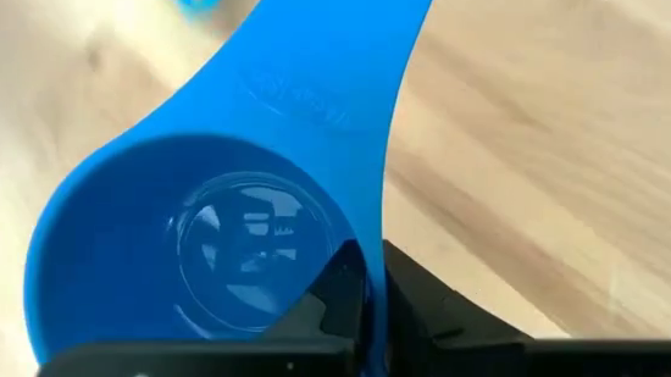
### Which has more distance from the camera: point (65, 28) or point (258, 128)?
point (65, 28)

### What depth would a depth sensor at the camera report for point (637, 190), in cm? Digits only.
19.1

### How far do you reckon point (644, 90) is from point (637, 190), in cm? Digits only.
5.0

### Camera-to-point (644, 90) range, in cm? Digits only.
19.6

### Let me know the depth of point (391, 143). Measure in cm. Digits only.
23.0

